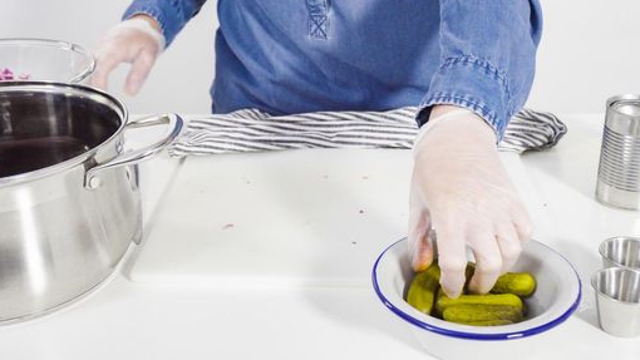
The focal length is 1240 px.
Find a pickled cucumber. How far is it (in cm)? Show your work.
Pixel: (477, 300)
Edge pixels: (434, 304), (522, 301)
Apparent size = √((522 − 434)² + (304 − 301)²) = 88 px
Real size ≈ 8.0 cm
Distance = focal length × real size / apparent size = 1240 × 8.0 / 88 = 112.7 cm
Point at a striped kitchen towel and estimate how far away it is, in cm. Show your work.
Pixel: (339, 133)
Edge pixels: (170, 148), (565, 129)
Apparent size = √((565 − 170)² + (148 − 129)²) = 395 px
Real size ≈ 50.0 cm
Distance = focal length × real size / apparent size = 1240 × 50.0 / 395 = 157.0 cm
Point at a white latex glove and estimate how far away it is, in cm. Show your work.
Pixel: (463, 203)
Edge pixels: (448, 105), (478, 291)
Apparent size = √((478 − 448)² + (291 − 105)²) = 188 px
Real size ≈ 17.3 cm
Distance = focal length × real size / apparent size = 1240 × 17.3 / 188 = 114.1 cm
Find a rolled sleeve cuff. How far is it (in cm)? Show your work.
Pixel: (469, 92)
Edge pixels: (432, 82), (511, 103)
Apparent size = √((511 − 432)² + (103 − 82)²) = 82 px
Real size ≈ 8.1 cm
Distance = focal length × real size / apparent size = 1240 × 8.1 / 82 = 122.5 cm
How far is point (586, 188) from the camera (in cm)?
144.7
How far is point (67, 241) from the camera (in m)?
1.148
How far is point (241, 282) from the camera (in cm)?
125.5
